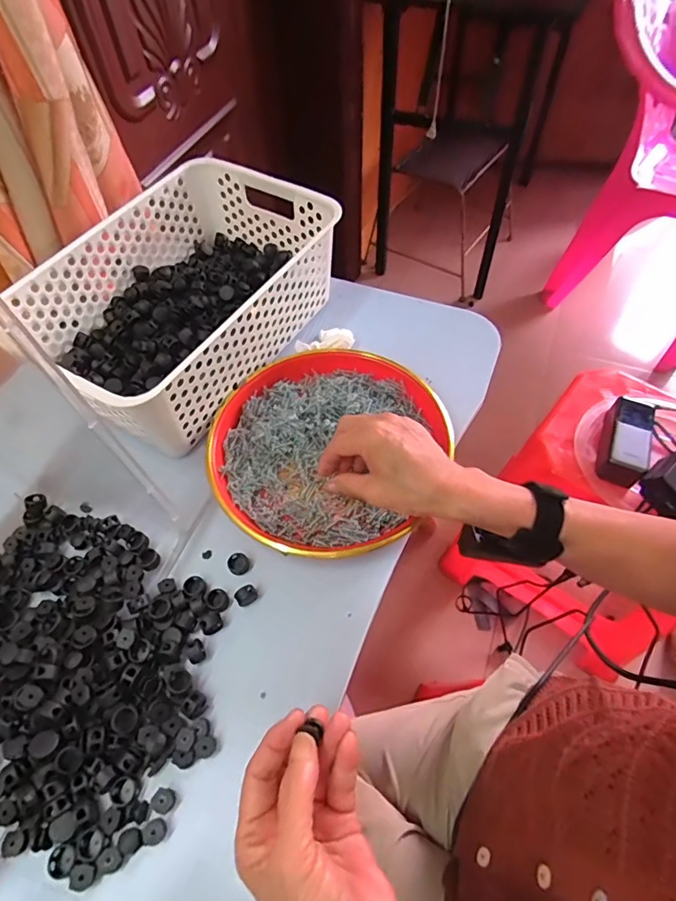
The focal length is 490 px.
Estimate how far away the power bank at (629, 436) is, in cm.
71.7
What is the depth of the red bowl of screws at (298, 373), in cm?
45.7
